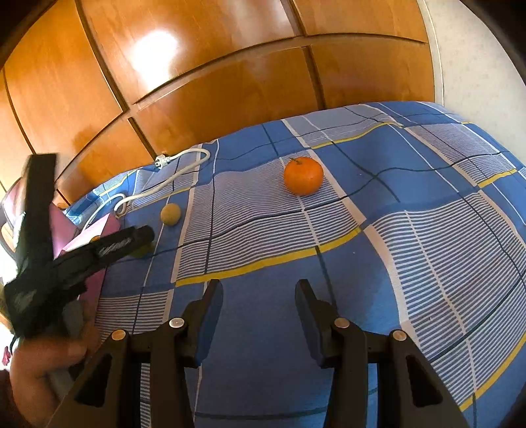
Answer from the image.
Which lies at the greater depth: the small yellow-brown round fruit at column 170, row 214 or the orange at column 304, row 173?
The small yellow-brown round fruit, it's more distant.
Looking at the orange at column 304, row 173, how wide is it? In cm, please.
That'd be about 3.7 centimeters.
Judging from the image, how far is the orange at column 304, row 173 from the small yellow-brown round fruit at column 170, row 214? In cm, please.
Approximately 16.0 centimeters.
